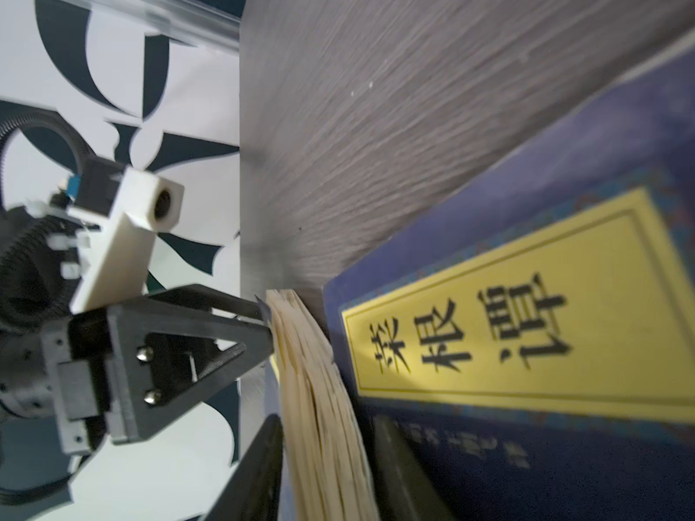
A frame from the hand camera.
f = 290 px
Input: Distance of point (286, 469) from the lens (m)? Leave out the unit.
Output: 0.074
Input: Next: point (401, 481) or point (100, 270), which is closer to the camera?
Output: point (401, 481)
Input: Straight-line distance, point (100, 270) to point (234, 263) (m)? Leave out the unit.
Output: 0.279
